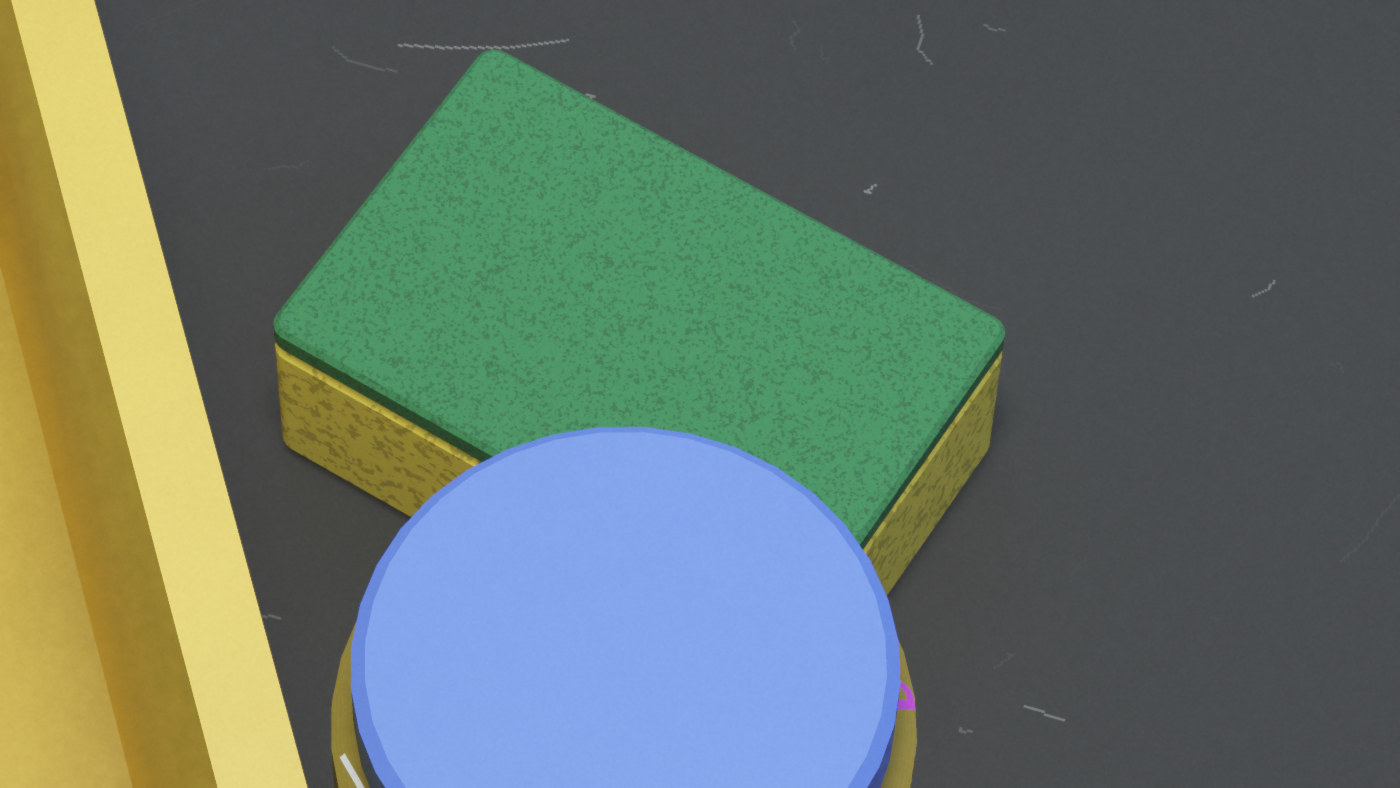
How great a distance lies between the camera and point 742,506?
0.805 m

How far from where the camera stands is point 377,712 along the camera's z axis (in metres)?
0.787

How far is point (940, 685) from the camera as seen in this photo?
95.7cm

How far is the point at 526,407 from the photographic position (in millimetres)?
936

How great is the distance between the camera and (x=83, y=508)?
34.92 inches

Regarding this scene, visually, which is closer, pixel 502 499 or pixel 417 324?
pixel 502 499

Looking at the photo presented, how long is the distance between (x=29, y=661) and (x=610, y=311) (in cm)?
11.5

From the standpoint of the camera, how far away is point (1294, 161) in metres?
1.012

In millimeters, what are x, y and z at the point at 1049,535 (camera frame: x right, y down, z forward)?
(61, 25, 972)

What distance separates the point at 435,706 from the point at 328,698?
0.168 metres

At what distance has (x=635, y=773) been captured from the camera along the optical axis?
30.82 inches

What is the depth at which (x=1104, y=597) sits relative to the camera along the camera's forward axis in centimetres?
96.6

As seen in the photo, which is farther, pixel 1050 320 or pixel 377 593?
pixel 1050 320

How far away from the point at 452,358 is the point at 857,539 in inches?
2.97

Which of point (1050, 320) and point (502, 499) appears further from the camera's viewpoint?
point (1050, 320)

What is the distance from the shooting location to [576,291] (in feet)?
3.108

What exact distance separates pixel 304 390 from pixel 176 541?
23.7cm

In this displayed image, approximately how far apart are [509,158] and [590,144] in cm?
1.4

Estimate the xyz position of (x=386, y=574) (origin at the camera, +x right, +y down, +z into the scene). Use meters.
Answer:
(-0.045, 0.026, 0.798)

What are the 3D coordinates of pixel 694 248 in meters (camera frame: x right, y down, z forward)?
(-0.001, -0.025, 0.952)

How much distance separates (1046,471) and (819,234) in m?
0.062
